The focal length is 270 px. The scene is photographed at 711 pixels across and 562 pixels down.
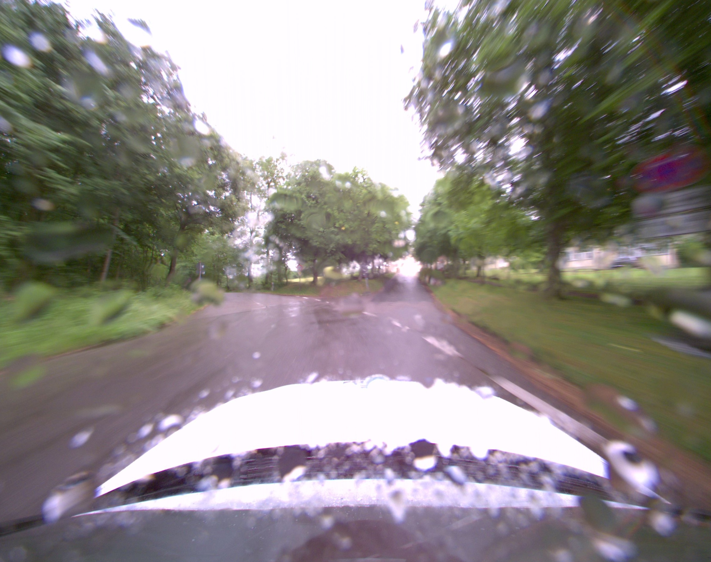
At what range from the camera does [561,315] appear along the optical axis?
6.87m

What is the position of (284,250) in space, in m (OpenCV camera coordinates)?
(-8.24, -3.04, 28.89)

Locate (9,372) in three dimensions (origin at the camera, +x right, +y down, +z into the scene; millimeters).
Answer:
(-6779, 1776, 5143)

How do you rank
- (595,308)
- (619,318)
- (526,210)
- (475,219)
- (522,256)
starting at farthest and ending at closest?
(522,256) > (475,219) > (526,210) > (595,308) > (619,318)

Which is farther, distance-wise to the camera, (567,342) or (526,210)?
(526,210)

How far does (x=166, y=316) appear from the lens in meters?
10.9

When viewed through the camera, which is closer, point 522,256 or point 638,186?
point 638,186

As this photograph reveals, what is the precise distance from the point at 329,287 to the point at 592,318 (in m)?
22.5

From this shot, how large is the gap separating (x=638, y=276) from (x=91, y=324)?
30.3 meters

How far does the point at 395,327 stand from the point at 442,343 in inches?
94.9

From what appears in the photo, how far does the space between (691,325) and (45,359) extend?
13695mm

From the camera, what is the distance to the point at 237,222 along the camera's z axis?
2177cm

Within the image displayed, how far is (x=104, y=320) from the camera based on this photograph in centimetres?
818

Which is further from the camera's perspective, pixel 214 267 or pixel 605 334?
pixel 214 267

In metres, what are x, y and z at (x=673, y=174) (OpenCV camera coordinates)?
(4.88, -1.61, 4.14)

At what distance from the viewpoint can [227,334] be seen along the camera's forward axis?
7.97 metres

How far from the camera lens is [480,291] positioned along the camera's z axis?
50.8ft

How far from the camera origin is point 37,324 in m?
6.45

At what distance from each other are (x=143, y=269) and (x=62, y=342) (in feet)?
83.3

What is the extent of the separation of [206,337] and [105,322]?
3090mm

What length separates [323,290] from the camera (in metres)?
26.2

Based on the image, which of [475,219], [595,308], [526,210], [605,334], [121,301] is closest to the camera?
[605,334]

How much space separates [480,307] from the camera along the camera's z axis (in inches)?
409
